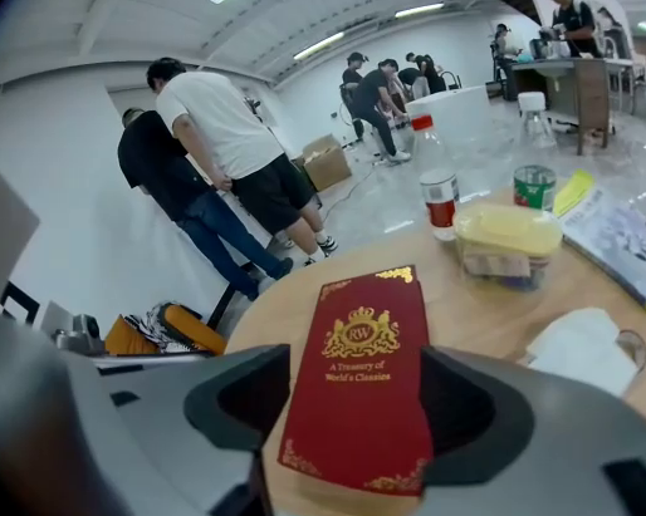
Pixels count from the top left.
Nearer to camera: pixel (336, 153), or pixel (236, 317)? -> Pixel (236, 317).
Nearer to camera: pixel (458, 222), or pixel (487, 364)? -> Pixel (487, 364).
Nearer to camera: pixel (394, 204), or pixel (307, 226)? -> Pixel (307, 226).
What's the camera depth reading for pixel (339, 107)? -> It's about 13.0 feet away.
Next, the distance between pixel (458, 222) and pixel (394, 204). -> Just about 4.2 feet.
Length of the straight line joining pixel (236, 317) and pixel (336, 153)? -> Roughly 7.6 feet.
